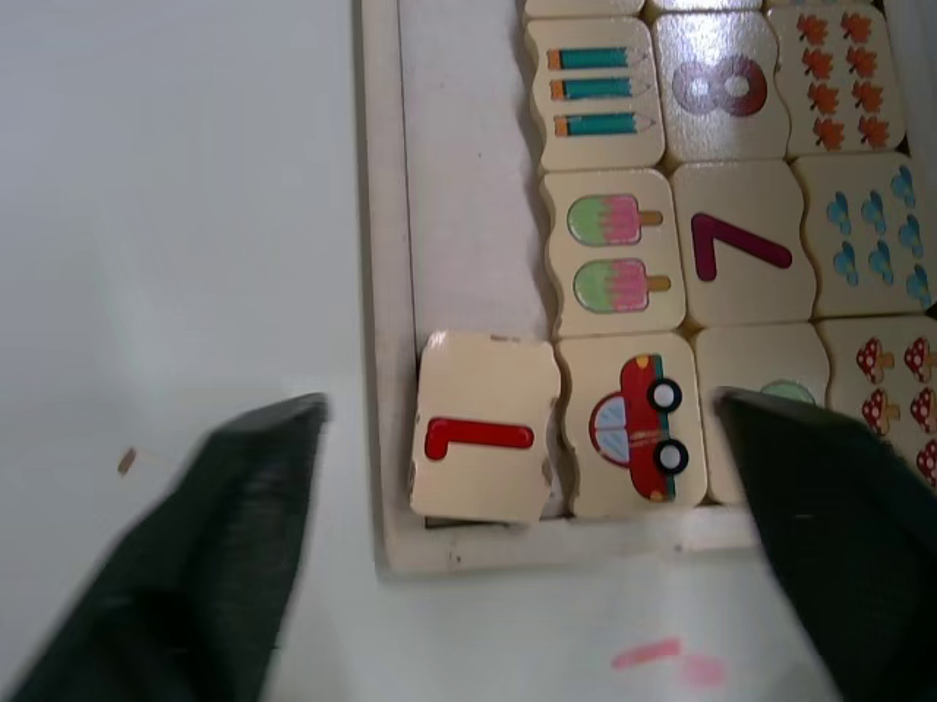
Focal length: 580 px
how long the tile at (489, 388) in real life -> 4 centimeters.
